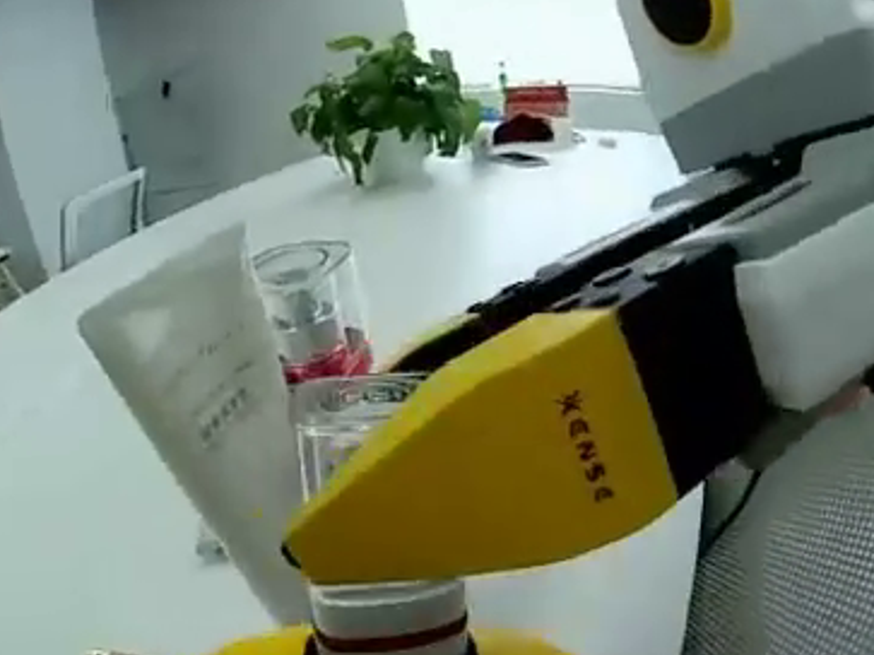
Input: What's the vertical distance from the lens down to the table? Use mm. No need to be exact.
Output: 220
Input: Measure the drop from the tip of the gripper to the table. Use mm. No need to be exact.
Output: 108
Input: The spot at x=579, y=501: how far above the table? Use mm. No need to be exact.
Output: 177
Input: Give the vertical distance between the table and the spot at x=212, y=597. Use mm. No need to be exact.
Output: 0
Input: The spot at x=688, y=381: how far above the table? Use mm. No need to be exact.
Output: 188
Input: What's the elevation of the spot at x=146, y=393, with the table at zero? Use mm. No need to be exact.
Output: 162
